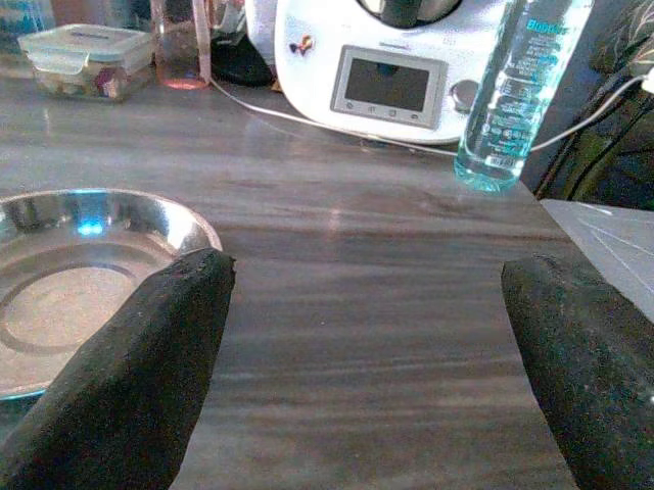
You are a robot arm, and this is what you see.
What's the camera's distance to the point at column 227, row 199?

34 centimeters

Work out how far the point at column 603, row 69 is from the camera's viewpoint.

62 centimeters

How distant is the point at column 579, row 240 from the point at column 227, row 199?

32 centimeters

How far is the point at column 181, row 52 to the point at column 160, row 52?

3 centimeters

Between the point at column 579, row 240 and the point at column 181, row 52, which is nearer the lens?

the point at column 579, row 240

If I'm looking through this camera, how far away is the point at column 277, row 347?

22 centimeters

